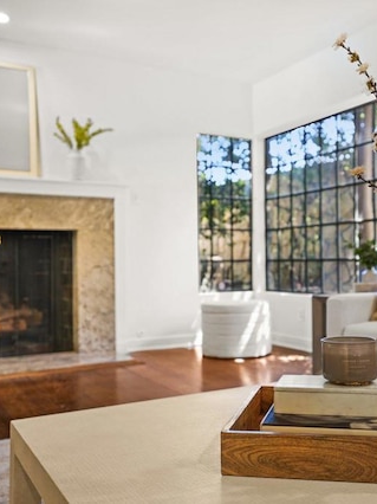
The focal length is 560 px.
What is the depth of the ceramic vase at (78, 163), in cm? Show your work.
Opposite edges: (78, 150), (78, 180)
Real size ~ 25.6 cm
Apparent size = 180 - 150 = 30 px
Depth = focal length * real size / apparent size = 560 * 25.6 / 30 = 477.9 cm
